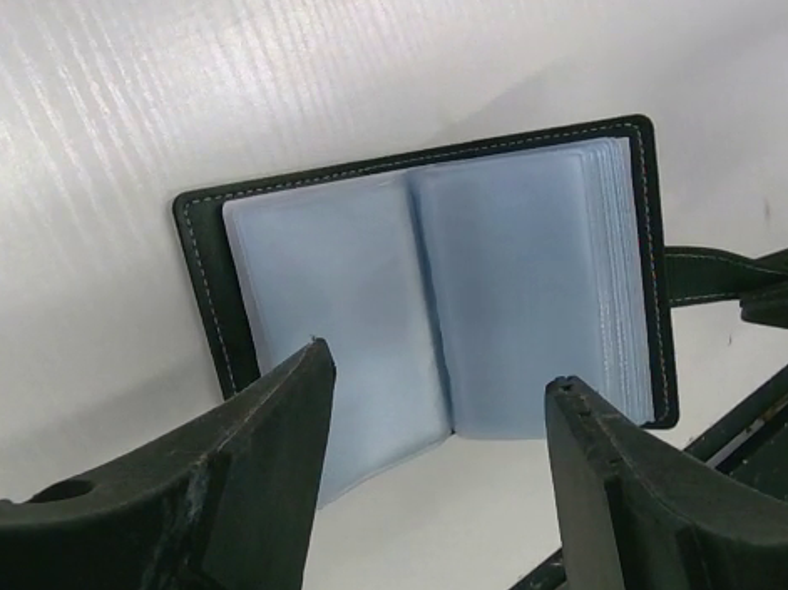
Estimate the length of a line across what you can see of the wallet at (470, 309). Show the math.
Physical size ≈ 13.9 cm
Endpoints: (213, 355), (662, 275)
Size in pixels = sqrt((662 - 213)^2 + (355 - 275)^2) = 456 px
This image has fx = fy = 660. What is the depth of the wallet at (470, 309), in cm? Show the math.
Distance = focal length * physical size / size in pixels = 660 * 13.9 / 456 = 20.1 cm
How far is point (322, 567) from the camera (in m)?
0.224
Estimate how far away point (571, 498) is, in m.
0.122
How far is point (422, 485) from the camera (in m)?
0.241
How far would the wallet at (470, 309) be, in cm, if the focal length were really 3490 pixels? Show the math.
Distance = focal length * physical size / size in pixels = 3490 * 13.9 / 456 = 106.4 cm
